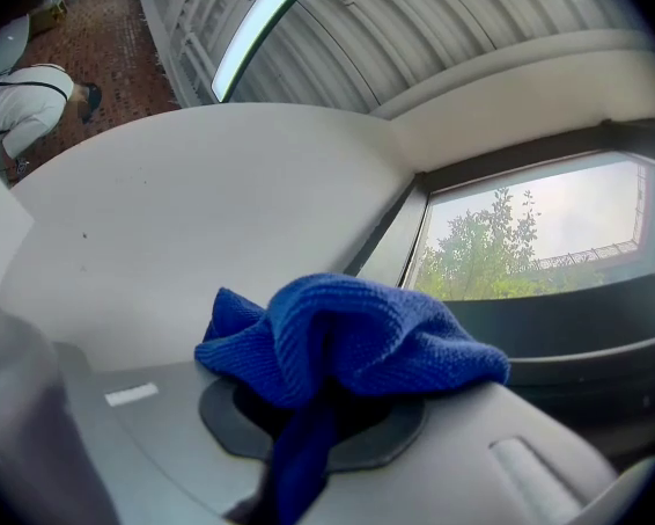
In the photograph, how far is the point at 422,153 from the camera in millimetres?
659

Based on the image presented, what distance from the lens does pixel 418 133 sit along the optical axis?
2.028 feet

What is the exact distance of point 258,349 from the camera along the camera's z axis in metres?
0.064

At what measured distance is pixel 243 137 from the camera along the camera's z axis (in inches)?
6.56

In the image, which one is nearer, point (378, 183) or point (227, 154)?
point (227, 154)

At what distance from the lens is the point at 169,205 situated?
0.112 metres

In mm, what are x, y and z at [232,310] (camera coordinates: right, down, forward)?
(-51, 26, 85)

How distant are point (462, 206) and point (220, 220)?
79.3 centimetres

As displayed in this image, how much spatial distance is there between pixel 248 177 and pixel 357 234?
0.190 m

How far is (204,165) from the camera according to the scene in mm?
134

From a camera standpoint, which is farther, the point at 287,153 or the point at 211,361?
the point at 287,153

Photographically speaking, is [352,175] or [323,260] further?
[352,175]

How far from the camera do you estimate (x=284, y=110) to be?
0.216m

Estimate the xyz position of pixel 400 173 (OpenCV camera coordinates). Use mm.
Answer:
(261, -310, 551)

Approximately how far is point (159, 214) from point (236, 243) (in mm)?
73

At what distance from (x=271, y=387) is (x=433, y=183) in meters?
0.883

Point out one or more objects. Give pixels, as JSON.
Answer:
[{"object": "bunched blue cloth", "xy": [341, 340]}]

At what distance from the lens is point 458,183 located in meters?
0.600
